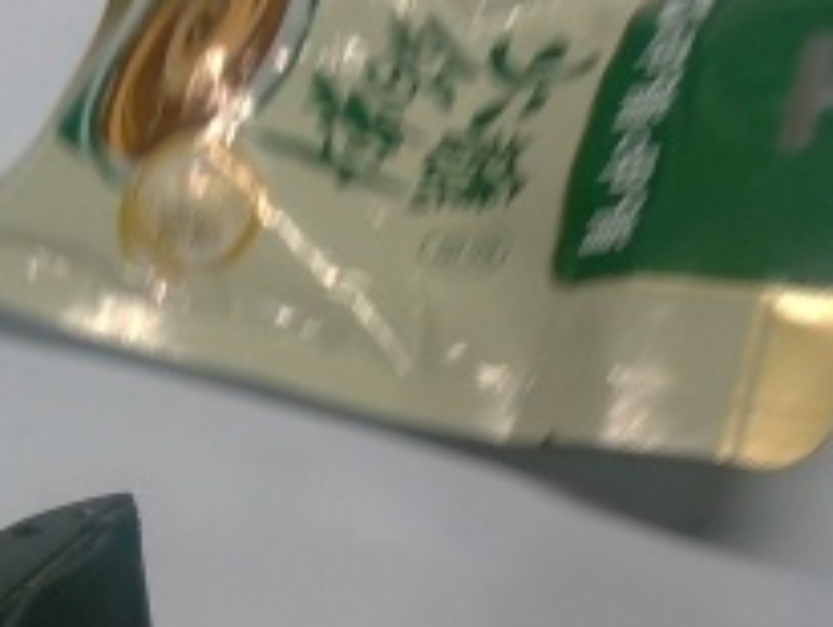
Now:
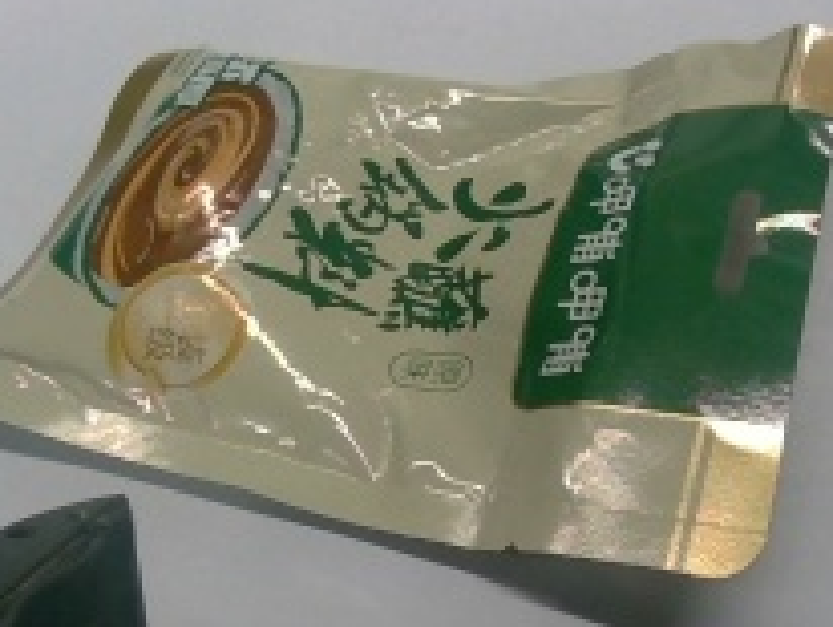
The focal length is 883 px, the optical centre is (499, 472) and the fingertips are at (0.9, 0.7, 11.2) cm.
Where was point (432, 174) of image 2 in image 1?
[467, 30]
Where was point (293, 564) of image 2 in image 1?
[317, 460]
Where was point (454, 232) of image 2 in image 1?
[490, 95]
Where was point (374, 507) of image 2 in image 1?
[402, 401]
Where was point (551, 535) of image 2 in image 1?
[593, 426]
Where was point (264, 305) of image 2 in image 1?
[285, 180]
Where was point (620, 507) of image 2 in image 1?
[670, 392]
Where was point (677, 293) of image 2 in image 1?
[735, 155]
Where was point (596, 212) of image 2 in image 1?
[644, 69]
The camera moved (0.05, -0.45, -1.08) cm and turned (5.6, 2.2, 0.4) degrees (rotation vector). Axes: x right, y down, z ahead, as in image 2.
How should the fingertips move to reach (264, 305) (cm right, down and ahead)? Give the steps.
Same point in image 1: (285, 180)
Lens distortion: small
Without the rotation = (285, 180) rotated by (-5.6, -2.2, -0.4) degrees = (253, 272)
Shift in y = 272 - 305 = -33 px
Pixels from centre = 272 - 472 = -200 px
Depth = (focal length * move down - pixels from centre * move ahead) / shift = (883 * (-0.45) - (-200) * (-1.08)) / (-33) = (-397.35 - 216) / (-33) = -613.35 / (-33) = 18.6 cm
Right of the camera = (x - centre x) * depth / focal length = (264 - 499) * 18.6 / 883 = -5.0 cm
Down from the camera = (y - centre y) * depth / focal length = (305 - 472) * 18.6 / 883 = -3.5 cm
Offset = (right, down, depth) - fingertips = (-5.0, -3.5, 18.6) - (0.9, 0.7, 11.2) = (-5.9, -4.2, 7.4) cm
Between the fingers? no
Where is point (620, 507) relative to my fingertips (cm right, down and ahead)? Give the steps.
Same point in image 1: (670, 392)
Lens distortion: small
Without the rotation = (670, 392) rotated by (-5.6, -2.2, -0.4) degrees = (634, 478)
Shift in y = 478 - 507 = -29 px
Pixels from centre = 478 - 472 = 6 px
Depth = (focal length * move down - pixels from centre * move ahead) / shift = (883 * (-0.45) - 6 * (-1.08)) / (-29) = (-397.35 - (-6.48)) / (-29) = -390.87 / (-29) = 13.5 cm
Right of the camera = (x - centre x) * depth / focal length = (620 - 499) * 13.5 / 883 = 1.8 cm
Down from the camera = (y - centre y) * depth / focal length = (507 - 472) * 13.5 / 883 = 0.5 cm
Offset = (right, down, depth) - fingertips = (1.8, 0.5, 13.5) - (0.9, 0.7, 11.2) = (0.9, -0.2, 2.3) cm
Between the fingers? no
